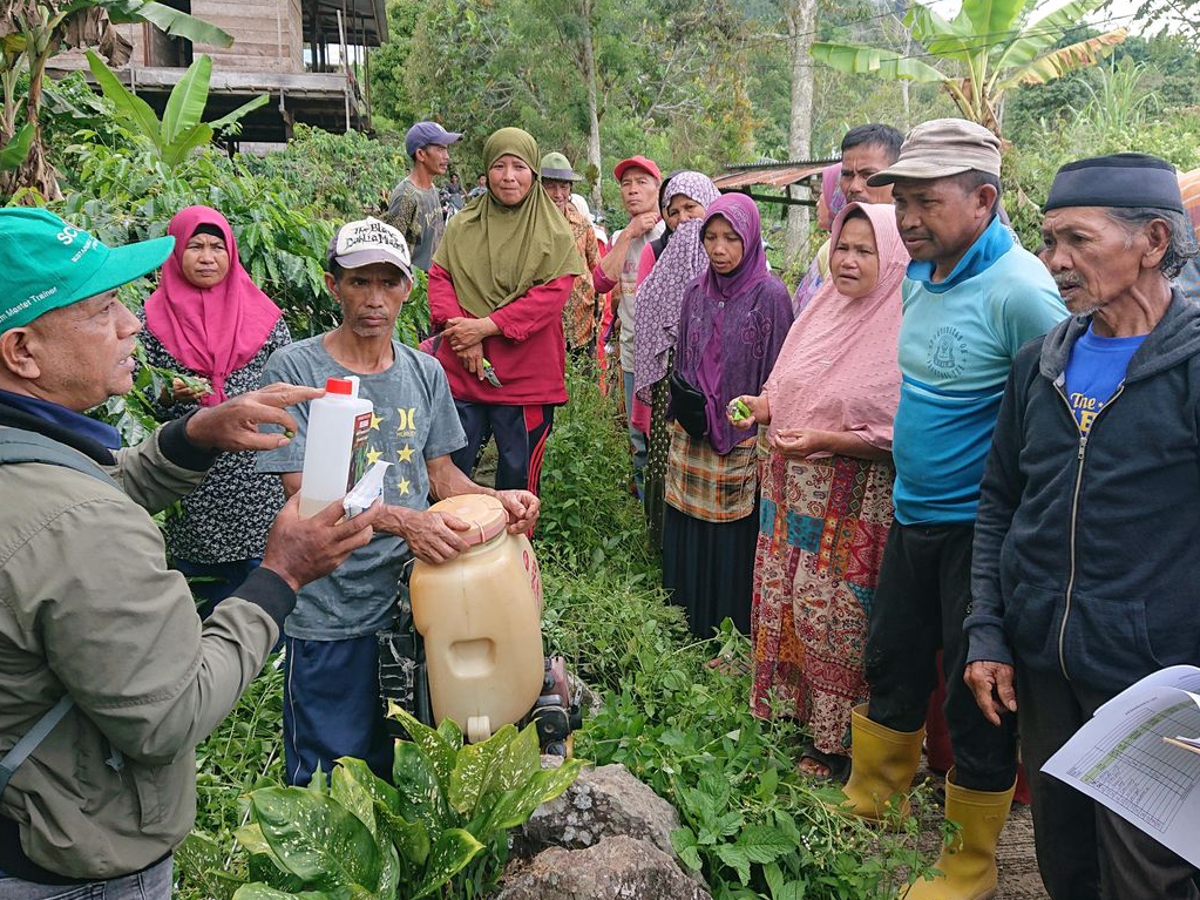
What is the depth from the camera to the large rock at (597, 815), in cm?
231.4
